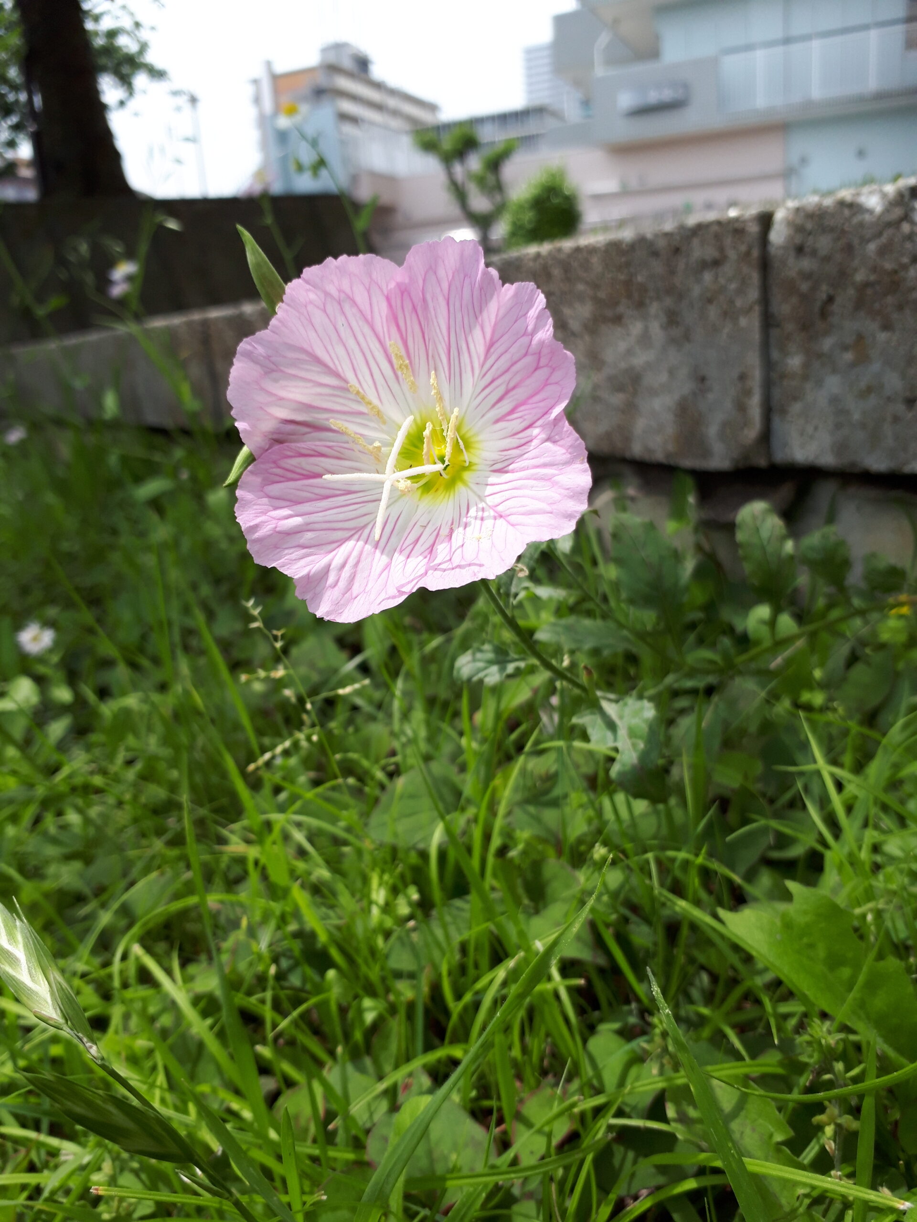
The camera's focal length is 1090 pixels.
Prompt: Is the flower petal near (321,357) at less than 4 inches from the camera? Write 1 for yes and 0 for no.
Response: 0

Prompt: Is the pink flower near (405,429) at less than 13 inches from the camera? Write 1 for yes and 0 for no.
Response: 1

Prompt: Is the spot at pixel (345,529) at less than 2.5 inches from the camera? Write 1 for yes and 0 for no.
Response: 0

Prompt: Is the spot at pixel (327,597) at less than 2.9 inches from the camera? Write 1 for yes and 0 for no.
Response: 0

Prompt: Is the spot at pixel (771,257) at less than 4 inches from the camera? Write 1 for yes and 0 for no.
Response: 0

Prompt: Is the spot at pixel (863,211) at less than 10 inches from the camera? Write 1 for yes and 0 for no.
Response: 1

